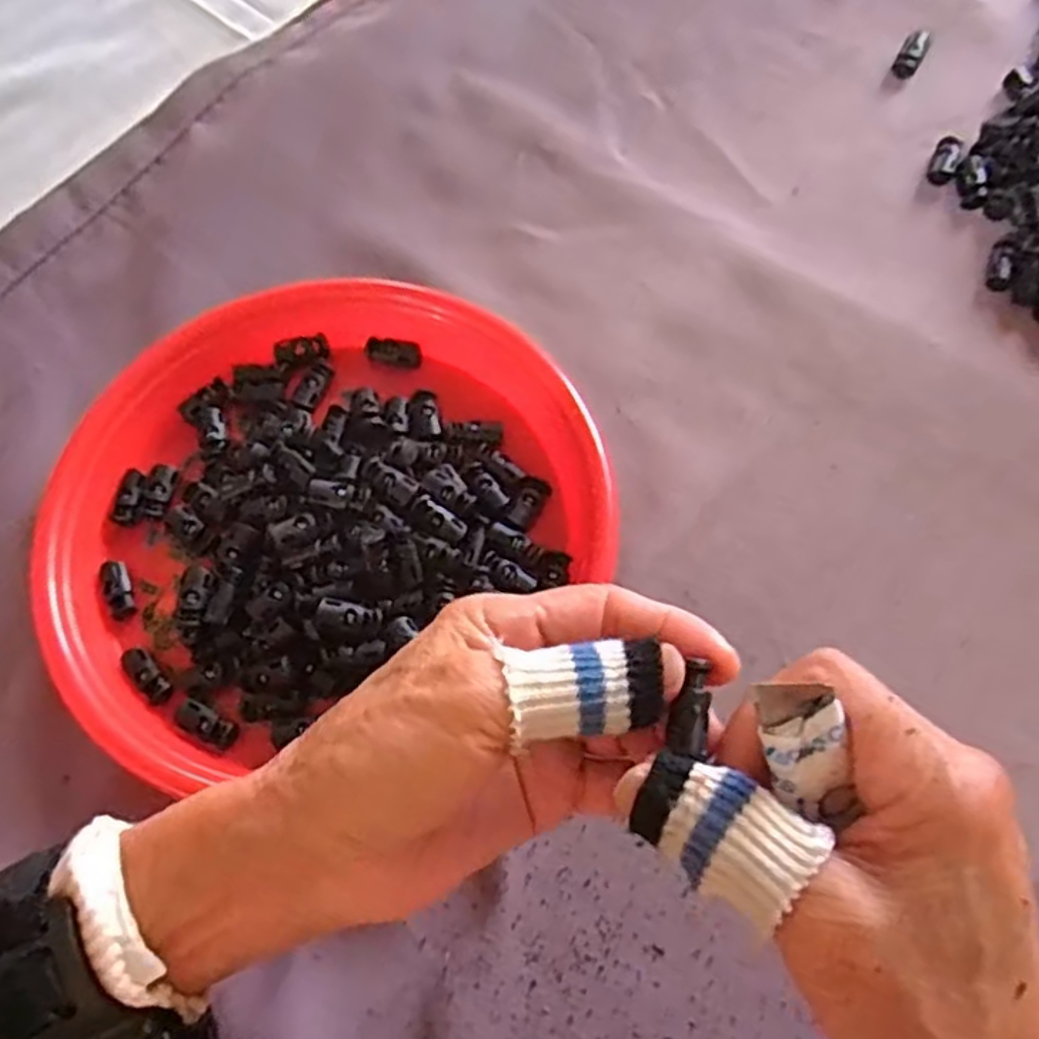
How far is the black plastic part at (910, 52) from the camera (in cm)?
49.7
